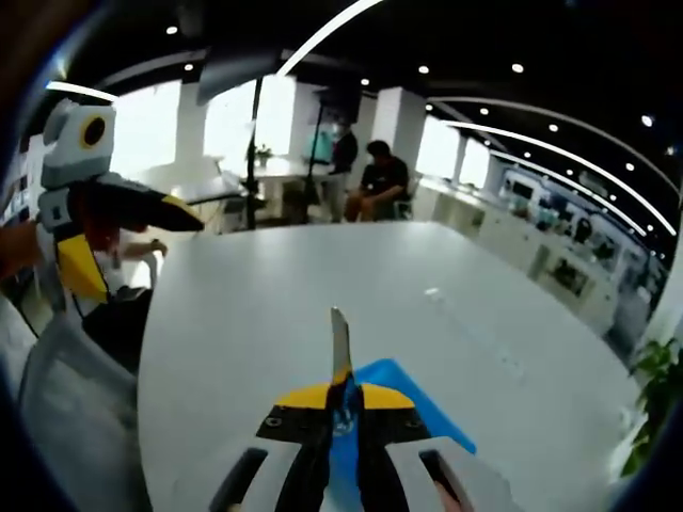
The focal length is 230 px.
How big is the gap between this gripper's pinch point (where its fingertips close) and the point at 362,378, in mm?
139

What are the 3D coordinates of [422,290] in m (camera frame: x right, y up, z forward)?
(0.181, -0.041, 0.507)

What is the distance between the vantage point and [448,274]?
60.2 cm

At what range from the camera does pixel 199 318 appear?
1.078 ft

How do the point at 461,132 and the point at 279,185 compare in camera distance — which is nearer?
the point at 279,185

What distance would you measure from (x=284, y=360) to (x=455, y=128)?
227.58 inches

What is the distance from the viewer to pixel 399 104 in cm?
274.5

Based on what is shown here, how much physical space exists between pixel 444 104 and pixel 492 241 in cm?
286.6

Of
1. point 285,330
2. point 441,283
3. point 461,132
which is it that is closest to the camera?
point 285,330

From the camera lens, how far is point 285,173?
6.406 feet

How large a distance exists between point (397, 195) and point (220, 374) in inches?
81.15

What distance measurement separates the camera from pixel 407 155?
11.032 ft

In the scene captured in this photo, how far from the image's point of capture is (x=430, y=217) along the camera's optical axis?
2.84 meters

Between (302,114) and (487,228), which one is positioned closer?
(487,228)

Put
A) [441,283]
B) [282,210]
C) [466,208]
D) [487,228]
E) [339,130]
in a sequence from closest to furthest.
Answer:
[441,283], [339,130], [487,228], [282,210], [466,208]

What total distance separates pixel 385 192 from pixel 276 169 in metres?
1.21

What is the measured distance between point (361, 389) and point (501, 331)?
0.47m

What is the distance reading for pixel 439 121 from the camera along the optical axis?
381.0 centimetres

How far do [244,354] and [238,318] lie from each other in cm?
8.1

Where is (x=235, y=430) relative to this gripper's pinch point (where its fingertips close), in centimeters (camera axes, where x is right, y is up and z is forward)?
(-13.0, -12.0, 6.7)

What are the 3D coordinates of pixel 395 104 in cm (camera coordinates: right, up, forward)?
(80.8, 268.6, 279.6)

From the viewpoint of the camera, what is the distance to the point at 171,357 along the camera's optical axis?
24.7 centimetres

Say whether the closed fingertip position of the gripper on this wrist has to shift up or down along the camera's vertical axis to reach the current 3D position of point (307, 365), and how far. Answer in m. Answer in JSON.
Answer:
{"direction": "down", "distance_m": 0.069}

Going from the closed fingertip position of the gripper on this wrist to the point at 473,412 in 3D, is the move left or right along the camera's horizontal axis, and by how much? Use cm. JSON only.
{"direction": "right", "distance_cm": 18.3}

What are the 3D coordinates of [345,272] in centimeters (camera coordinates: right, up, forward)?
(0.2, 0.1, 52.9)

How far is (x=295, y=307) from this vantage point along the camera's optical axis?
398mm

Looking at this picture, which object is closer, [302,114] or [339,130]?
[339,130]
